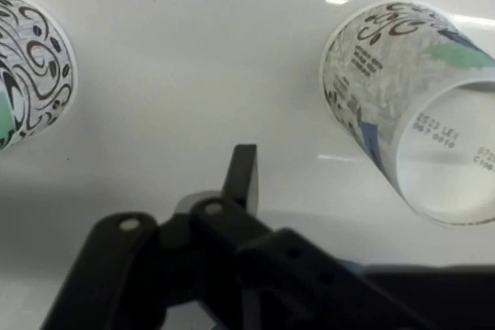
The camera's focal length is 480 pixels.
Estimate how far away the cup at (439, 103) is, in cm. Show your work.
Physical size: about 5.9 cm
Edges: (377, 166), (488, 55)
Size in pixels = sqrt((488 - 377)^2 + (166 - 55)^2) = 157 px
Distance = focal length * physical size / size in pixels = 480 * 5.9 / 157 = 18.0 cm
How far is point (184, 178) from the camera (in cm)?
29.6
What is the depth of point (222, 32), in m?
0.266
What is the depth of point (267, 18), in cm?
26.4
